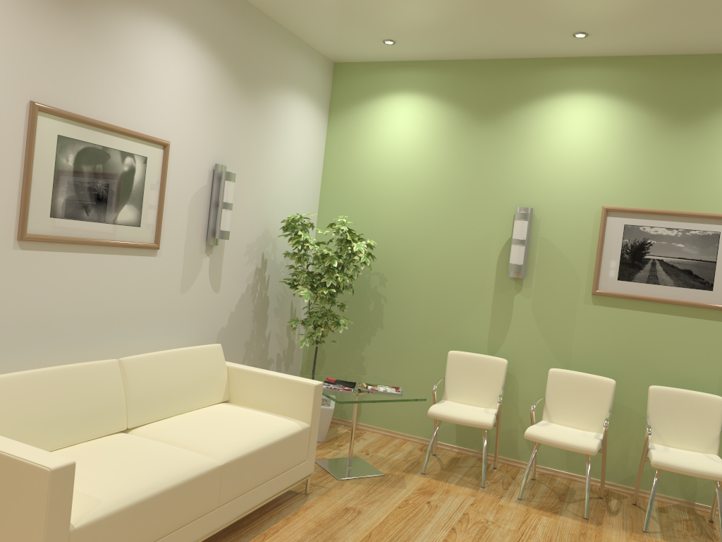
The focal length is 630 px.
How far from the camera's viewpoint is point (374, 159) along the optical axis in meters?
5.71

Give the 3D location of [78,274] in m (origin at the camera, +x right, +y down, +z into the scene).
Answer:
(-1.58, 0.02, 3.50)

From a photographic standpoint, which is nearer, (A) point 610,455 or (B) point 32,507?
(B) point 32,507

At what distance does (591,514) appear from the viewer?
4.28 m

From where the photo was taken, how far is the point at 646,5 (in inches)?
155

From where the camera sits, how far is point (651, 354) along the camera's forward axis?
4.75m

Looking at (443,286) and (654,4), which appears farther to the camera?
(443,286)

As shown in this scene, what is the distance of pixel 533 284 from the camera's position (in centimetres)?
511

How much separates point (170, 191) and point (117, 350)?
107cm

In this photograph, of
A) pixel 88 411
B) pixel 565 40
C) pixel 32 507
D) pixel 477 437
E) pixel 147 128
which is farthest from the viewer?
pixel 477 437

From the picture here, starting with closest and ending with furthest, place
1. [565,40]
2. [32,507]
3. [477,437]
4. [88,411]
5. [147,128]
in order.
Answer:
[32,507], [88,411], [147,128], [565,40], [477,437]

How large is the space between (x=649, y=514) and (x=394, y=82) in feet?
13.0

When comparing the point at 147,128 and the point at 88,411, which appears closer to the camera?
the point at 88,411

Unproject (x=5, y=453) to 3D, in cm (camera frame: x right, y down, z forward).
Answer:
(-131, 67, 230)

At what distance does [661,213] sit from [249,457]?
137 inches

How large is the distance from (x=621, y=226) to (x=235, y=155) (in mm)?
3006

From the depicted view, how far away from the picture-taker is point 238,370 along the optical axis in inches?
167

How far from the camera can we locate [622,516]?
4.31 meters

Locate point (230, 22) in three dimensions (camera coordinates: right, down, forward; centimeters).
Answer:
(-93, -177, 445)

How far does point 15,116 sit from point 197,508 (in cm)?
210

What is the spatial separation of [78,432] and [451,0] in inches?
136

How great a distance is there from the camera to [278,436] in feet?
12.0

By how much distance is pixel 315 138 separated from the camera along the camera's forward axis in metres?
5.74
